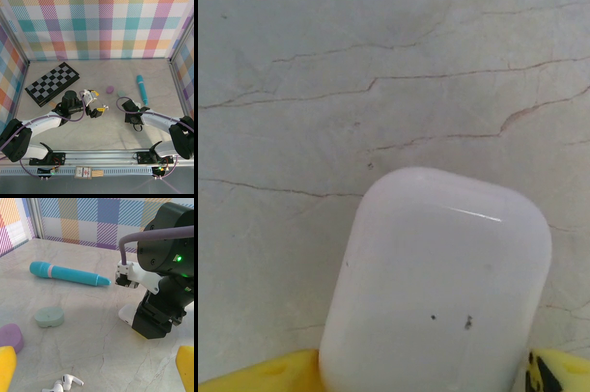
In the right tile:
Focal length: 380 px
For the TCP to reach the white case located at <438, 302>, what translation is needed in the TCP frame? Reply in plain English. 3 millimeters right, 22 millimeters up and 3 millimeters back, relative to the hand.
